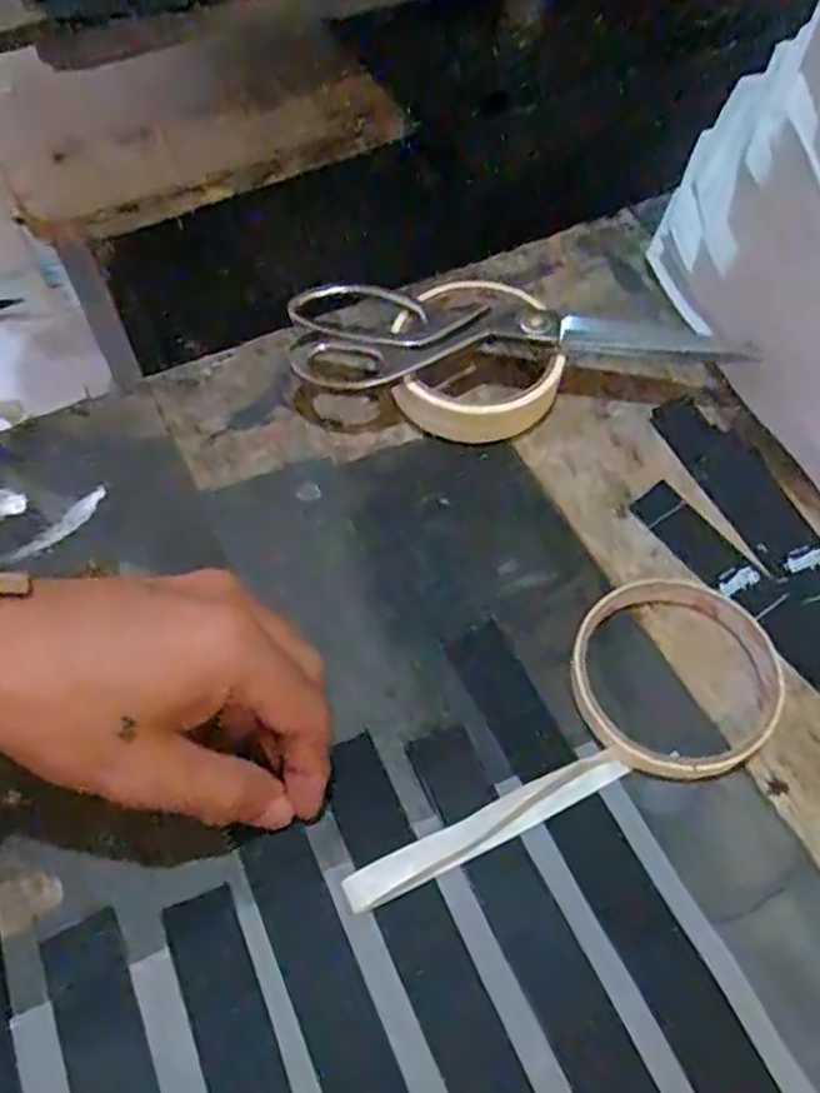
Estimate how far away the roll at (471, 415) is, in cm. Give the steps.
Edges: (391, 389), (558, 389)
Real span: about 8.7 cm
Span in the image = 558 - 391 = 167 px
Focal length: about 820 px
Depth = focal length * real span / span in the image = 820 * 8.7 / 167 = 42.7 cm
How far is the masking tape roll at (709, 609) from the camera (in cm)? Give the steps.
Edges: (570, 678), (785, 678)
Real span: about 8.9 cm
Span in the image = 785 - 570 = 215 px
Depth = focal length * real span / span in the image = 820 * 8.9 / 215 = 33.9 cm
